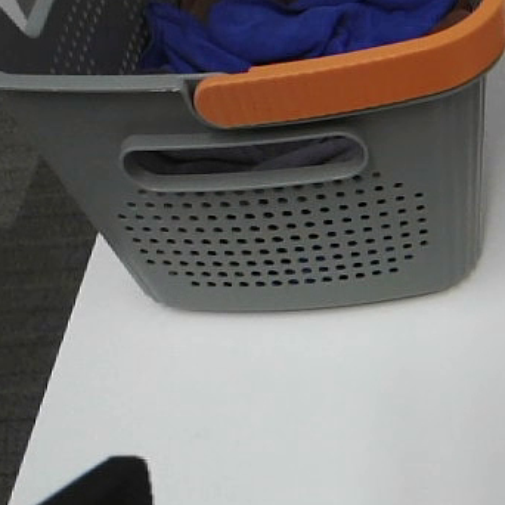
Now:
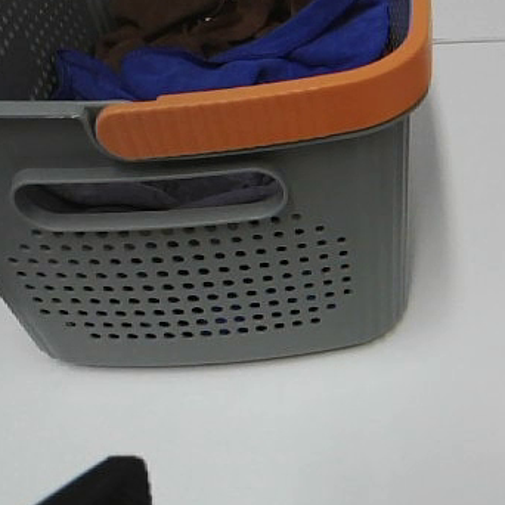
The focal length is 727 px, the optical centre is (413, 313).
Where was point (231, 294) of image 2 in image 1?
[315, 246]
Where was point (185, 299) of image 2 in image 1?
[274, 251]
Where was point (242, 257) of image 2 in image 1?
[326, 213]
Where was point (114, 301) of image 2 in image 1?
[211, 253]
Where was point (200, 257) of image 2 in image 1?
[288, 213]
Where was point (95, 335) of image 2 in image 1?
[194, 283]
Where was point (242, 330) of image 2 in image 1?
[326, 279]
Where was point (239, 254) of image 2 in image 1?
[324, 210]
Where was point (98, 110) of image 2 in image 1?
[196, 83]
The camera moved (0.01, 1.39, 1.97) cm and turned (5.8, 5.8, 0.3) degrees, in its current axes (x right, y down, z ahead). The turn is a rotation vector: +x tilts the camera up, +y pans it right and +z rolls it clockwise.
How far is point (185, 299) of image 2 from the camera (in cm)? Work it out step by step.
Match in image 1: (274, 251)
Lens distortion: small
Corrected for the turn = (274, 251) rotated by (-5.8, -5.8, -0.3) degrees = (196, 325)
Parallax in y = 325 - 299 = 26 px
Pixels from centre = 325 - 313 = 12 px
Depth = (focal length * move down - pixels from centre * move ahead) / parallax = (727 * 1.39 - 12 * 1.97) / 26 = (1010.53 - 23.64) / 26 = 986.89 / 26 = 38.0 cm
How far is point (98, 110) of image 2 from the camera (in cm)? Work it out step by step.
Match in image 1: (196, 83)
Lens distortion: small
Corrected for the turn = (196, 83) rotated by (-5.8, -5.8, -0.3) degrees = (119, 156)
Parallax in y = 156 - 110 = 46 px
Pixels from centre = 156 - 313 = -157 px
Depth = (focal length * move down - pixels from centre * move ahead) / parallax = (727 * 1.39 - (-157) * 1.97) / 46 = (1010.53 - (-309.29)) / 46 = 1319.82 / 46 = 28.7 cm
